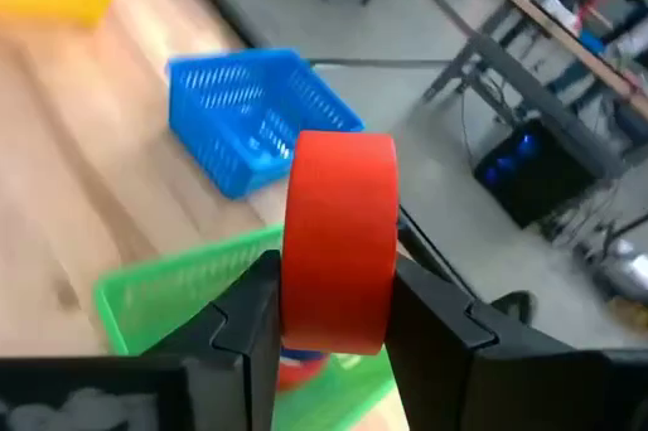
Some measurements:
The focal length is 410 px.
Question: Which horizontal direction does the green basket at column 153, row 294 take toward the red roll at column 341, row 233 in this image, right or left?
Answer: Right.

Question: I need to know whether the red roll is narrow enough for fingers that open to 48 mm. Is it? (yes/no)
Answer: Yes.

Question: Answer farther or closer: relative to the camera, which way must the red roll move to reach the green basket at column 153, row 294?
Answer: Farther.

